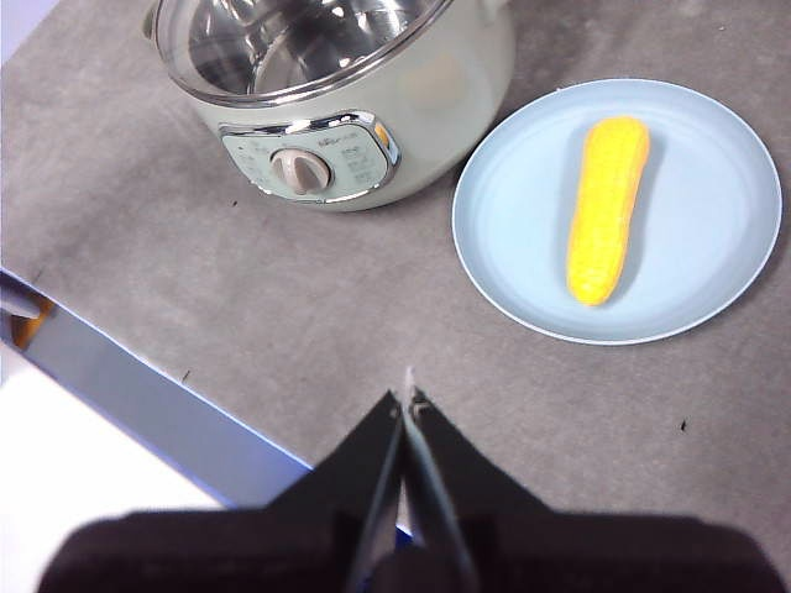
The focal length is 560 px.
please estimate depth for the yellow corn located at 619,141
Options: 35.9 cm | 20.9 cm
35.9 cm
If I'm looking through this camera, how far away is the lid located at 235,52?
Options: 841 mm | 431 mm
431 mm
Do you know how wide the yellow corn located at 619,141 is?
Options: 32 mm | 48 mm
32 mm
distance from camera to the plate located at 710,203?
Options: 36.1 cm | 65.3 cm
36.1 cm
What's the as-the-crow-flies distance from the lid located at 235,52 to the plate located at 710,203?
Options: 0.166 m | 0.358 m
0.358 m
